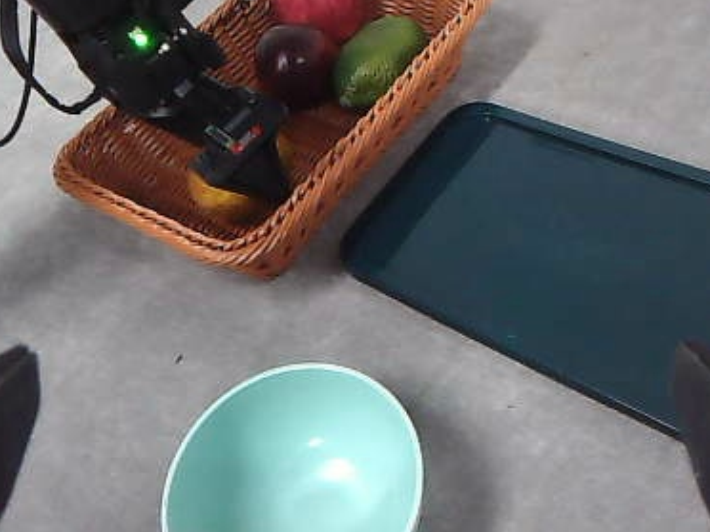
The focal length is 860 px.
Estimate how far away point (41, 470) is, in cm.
48.0
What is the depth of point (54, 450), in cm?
48.6
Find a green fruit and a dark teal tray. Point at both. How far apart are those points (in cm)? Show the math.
Green fruit: pixel (380, 52), depth ≈ 57.5 cm
Dark teal tray: pixel (579, 252), depth ≈ 49.6 cm
Difference in the image plane ≈ 16.9 cm
Depth difference = 57.5 - 49.6 = 7.9 cm
Distance = sqrt(difference in the image plane^2 + depth difference^2) = sqrt(16.9^2 + 7.9^2) = 18.7 cm
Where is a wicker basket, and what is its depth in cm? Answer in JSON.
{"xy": [121, 166], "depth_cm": 59.9}
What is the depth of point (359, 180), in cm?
57.9
